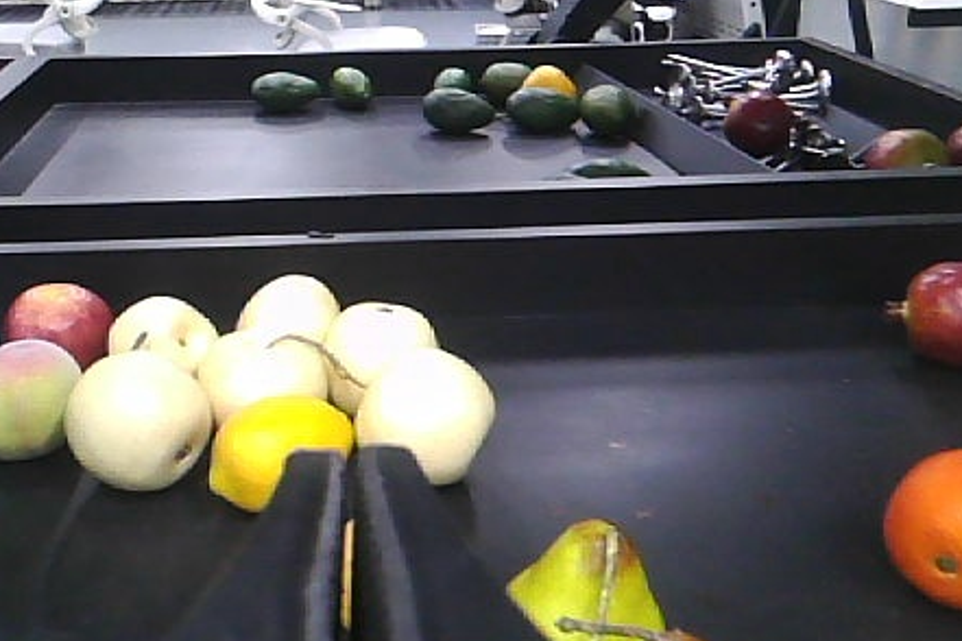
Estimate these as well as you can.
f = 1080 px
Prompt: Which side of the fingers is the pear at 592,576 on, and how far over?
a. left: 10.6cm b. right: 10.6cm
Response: b.

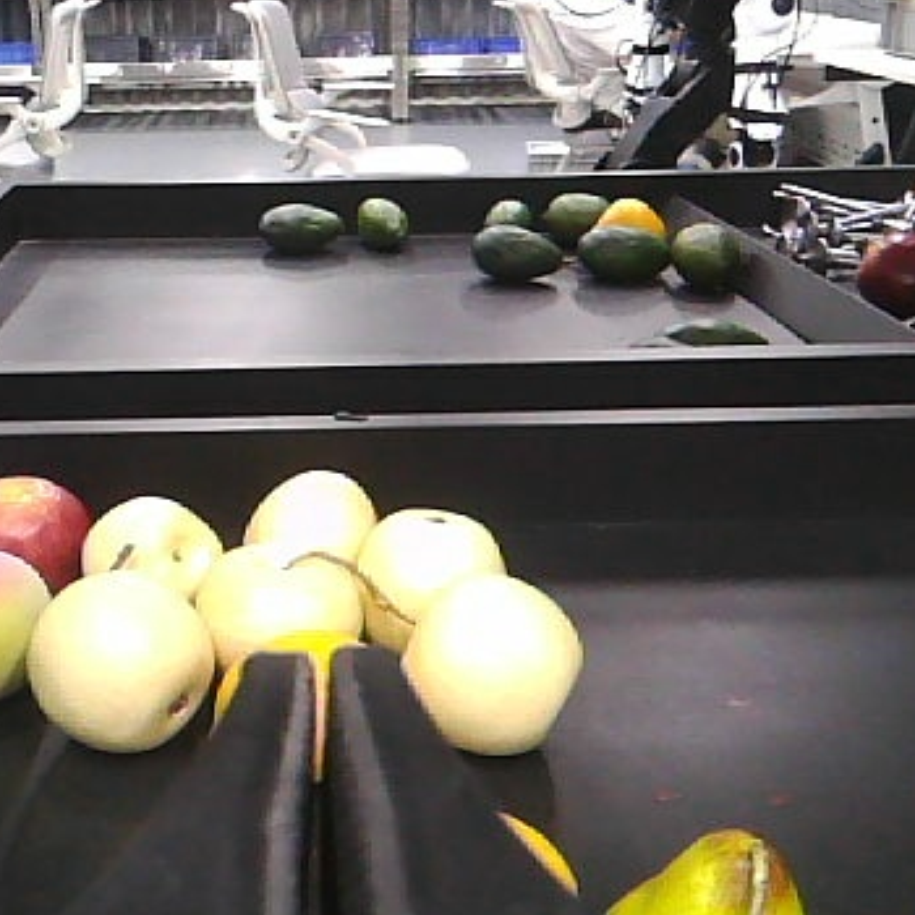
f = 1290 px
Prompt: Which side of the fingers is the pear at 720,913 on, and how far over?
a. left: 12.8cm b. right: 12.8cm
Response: b.

